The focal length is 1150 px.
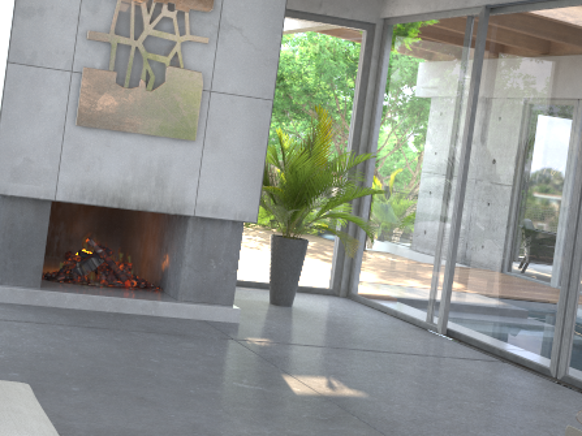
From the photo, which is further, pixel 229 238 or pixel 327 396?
pixel 229 238

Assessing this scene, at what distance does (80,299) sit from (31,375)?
7.71ft

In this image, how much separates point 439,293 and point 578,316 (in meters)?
1.74

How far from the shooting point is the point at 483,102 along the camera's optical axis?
972cm

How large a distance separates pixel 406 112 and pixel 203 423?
5.68m

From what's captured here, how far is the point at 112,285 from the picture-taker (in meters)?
8.89

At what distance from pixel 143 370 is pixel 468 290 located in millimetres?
3820

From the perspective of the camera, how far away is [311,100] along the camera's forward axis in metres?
11.2

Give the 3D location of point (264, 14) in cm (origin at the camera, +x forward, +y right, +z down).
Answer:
(866, -19, -153)

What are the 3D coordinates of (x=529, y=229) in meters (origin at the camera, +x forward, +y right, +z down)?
(8.98, 1.77, 0.08)

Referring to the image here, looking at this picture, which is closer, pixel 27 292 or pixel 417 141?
pixel 27 292

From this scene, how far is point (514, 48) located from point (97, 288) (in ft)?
12.5

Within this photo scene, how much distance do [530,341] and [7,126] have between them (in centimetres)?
413

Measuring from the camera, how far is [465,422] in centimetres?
659

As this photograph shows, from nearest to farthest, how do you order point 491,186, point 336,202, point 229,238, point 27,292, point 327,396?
point 327,396, point 27,292, point 229,238, point 491,186, point 336,202

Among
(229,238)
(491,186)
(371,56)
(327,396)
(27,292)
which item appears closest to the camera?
(327,396)

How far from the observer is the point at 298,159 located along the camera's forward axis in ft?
33.2

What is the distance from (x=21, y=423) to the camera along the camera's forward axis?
3936 mm

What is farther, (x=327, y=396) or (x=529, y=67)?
(x=529, y=67)

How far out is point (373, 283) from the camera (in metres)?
11.0

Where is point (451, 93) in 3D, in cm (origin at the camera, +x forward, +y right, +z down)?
(1005, 135, -107)

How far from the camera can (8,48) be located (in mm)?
7965

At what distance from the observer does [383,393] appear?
703 centimetres
